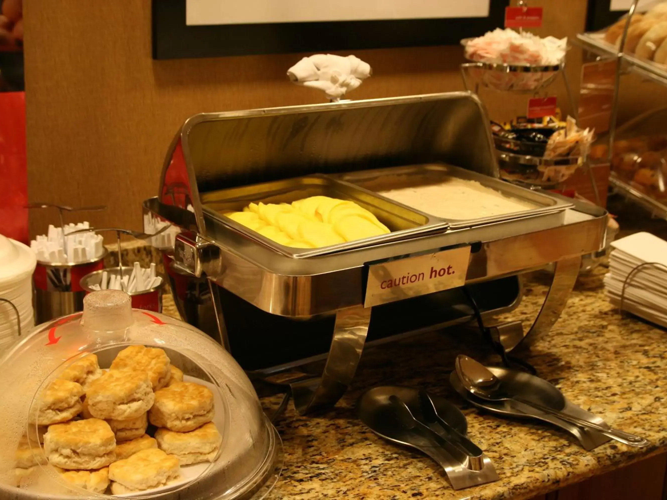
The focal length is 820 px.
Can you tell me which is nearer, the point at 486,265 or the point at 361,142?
the point at 486,265

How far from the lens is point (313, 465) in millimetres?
1092

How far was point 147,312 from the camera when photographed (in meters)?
1.13

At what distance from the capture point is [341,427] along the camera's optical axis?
1186mm

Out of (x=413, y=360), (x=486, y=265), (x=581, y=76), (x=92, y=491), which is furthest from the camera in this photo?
(x=581, y=76)

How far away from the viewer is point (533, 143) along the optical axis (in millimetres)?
1646

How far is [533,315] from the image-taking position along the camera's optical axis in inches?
63.3

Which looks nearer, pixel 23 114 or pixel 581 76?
pixel 23 114

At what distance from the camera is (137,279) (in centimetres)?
133

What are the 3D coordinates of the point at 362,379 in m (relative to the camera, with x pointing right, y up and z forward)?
(0.05, -0.21, 1.34)

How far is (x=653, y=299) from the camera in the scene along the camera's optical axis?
1564 mm

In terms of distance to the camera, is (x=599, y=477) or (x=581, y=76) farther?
(x=581, y=76)

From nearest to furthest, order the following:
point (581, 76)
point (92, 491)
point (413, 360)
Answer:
1. point (92, 491)
2. point (413, 360)
3. point (581, 76)

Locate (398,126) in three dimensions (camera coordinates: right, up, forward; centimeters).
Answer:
(12, 22, 149)

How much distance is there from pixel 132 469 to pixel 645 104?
1887 mm

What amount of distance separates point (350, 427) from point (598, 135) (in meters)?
1.14

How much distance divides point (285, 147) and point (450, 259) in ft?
1.28

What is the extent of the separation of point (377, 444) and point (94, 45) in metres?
0.84

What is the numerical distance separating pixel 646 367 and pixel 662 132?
100 centimetres

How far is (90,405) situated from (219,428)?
0.16 m

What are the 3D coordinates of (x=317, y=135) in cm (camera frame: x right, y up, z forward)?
(-3, 19, 140)

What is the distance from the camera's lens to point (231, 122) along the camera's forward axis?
126 cm

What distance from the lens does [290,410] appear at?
4.03 ft
